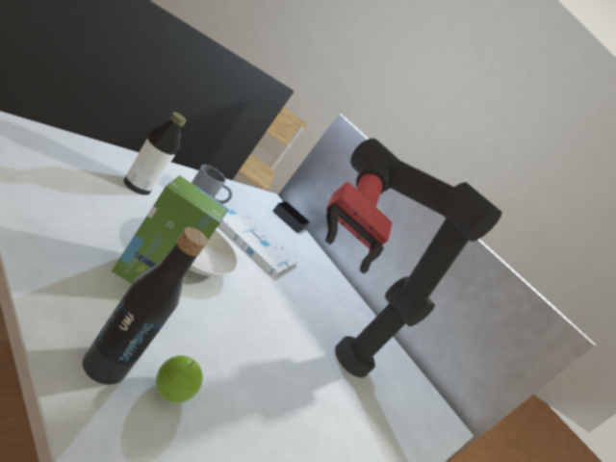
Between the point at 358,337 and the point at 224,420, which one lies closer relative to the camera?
the point at 224,420

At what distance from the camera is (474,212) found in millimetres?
705

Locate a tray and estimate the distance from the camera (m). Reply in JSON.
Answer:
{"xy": [288, 218], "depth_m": 1.370}

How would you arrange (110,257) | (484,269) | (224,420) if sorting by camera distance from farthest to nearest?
1. (484,269)
2. (110,257)
3. (224,420)

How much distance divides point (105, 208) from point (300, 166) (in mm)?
799

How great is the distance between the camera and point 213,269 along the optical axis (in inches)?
35.06

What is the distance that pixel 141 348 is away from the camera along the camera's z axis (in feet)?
1.74

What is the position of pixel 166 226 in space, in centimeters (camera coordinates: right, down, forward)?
(-22.1, -0.7, 67.4)

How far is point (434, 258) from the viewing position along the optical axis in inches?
31.18

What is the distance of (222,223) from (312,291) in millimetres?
286

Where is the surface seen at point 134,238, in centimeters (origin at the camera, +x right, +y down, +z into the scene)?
(-27.5, 1.1, 68.4)

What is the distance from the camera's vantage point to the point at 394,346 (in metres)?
1.17

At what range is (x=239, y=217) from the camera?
114.5cm

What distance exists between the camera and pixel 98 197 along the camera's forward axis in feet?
2.78

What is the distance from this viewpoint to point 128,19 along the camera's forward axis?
1.10 metres

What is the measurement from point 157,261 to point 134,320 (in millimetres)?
207

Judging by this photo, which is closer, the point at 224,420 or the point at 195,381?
the point at 195,381

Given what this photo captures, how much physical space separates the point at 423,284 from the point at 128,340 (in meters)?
0.54

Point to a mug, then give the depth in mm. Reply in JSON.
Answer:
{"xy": [210, 183], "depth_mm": 1075}

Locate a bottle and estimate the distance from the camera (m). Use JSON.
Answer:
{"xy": [155, 156], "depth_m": 0.914}
